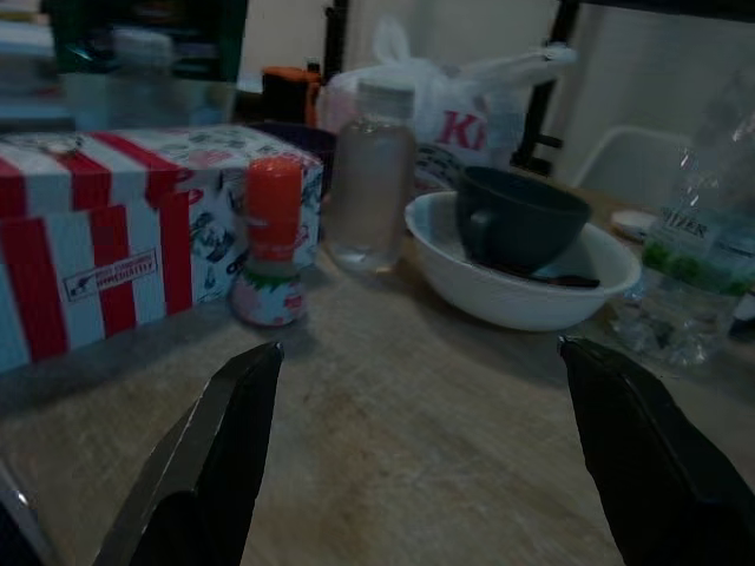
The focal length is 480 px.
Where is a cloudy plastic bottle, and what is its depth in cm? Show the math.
Pixel: (371, 177)
Edges: (354, 269), (389, 86)
Apparent span = √((389 − 354)² + (269 − 86)²) = 186 px
Actual span ≈ 14.9 cm
Distance = focal length × actual span ÷ apparent span = 480 × 14.9 ÷ 186 = 38.5 cm
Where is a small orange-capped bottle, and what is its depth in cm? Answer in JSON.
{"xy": [270, 242], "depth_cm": 30.8}
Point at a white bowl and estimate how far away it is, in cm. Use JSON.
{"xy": [513, 302], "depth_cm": 33.1}
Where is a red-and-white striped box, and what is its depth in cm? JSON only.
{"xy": [131, 223], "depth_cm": 28.0}
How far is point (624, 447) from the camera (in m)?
0.079
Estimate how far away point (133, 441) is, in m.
0.231
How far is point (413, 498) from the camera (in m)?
0.226
